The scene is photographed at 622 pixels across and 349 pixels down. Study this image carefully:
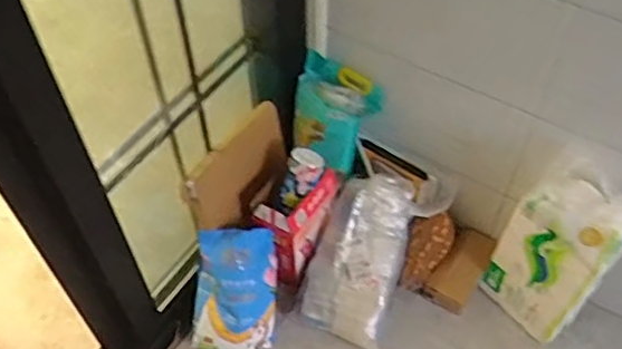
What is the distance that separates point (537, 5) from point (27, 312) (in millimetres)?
1557

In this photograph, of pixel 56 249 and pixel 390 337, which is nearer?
pixel 56 249

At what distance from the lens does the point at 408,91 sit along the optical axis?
1745 mm

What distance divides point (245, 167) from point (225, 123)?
0.307 meters

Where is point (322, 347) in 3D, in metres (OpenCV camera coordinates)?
(0.031, 0.476, 1.762)

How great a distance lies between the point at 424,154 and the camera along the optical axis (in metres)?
1.840

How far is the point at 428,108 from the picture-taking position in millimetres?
1743

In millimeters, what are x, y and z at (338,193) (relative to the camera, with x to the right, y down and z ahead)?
(79, 54, 1814)

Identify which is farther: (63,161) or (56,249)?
(56,249)

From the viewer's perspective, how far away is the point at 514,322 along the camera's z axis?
1.825 m

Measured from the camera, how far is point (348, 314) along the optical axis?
1753 mm

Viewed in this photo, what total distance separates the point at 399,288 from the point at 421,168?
13.78 inches

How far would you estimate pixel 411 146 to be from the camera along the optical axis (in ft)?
6.039

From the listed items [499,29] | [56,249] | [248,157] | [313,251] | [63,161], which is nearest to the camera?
[63,161]

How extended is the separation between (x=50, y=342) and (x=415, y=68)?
123.6cm

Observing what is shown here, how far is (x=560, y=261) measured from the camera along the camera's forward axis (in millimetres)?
1619

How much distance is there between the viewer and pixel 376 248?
5.875ft

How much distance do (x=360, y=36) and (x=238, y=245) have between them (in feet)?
2.101

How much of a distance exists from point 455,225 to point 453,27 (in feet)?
1.947

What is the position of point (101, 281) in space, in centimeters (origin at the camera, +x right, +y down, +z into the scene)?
(-46.4, 23.9, 145.1)

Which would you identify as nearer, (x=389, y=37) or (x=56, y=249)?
(x=56, y=249)

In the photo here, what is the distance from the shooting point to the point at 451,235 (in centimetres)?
187.1

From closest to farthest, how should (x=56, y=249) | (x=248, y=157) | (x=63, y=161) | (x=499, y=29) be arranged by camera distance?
(x=63, y=161)
(x=56, y=249)
(x=499, y=29)
(x=248, y=157)
